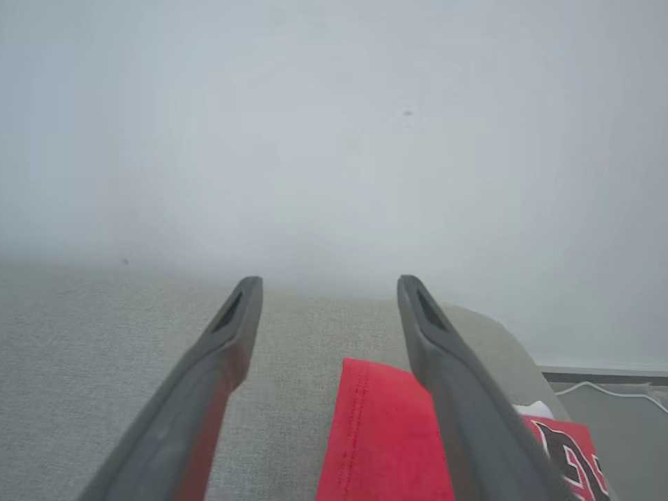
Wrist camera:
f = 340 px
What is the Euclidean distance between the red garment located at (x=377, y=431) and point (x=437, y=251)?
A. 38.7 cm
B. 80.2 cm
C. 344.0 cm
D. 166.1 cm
A
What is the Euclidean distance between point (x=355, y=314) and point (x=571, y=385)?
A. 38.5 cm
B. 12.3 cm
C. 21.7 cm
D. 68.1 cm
D
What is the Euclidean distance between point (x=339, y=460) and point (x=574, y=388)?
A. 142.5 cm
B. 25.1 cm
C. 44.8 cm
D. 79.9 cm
D
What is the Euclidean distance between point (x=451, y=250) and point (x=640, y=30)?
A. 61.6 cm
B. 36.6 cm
B
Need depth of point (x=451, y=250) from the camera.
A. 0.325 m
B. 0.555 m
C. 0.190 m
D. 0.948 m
B
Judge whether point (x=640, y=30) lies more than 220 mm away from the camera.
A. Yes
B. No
A
